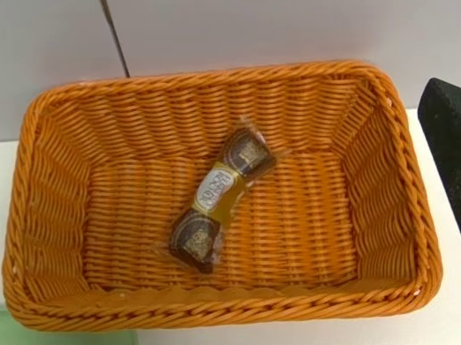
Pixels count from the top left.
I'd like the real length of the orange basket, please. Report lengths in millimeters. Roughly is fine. about 294 mm
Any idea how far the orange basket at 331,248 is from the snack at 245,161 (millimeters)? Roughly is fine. about 97 mm
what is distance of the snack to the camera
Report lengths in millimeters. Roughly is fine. about 457 mm
